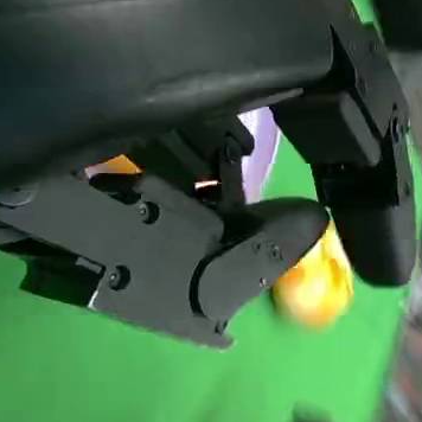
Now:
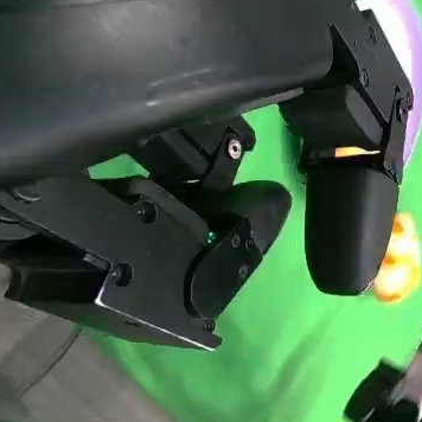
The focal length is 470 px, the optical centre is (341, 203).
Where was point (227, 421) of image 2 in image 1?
out of view
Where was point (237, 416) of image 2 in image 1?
out of view
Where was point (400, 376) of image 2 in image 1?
out of view
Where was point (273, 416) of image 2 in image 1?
out of view
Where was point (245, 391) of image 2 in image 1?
out of view
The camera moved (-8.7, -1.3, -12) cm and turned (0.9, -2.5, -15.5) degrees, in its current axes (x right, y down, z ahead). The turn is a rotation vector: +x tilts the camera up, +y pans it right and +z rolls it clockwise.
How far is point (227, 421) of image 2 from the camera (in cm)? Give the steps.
Same point in image 1: out of view, so can't triangulate
Estimated depth ≈ 37.4 cm
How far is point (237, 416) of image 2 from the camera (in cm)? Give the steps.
Same point in image 1: out of view, so can't triangulate
Estimated depth ≈ 38.1 cm
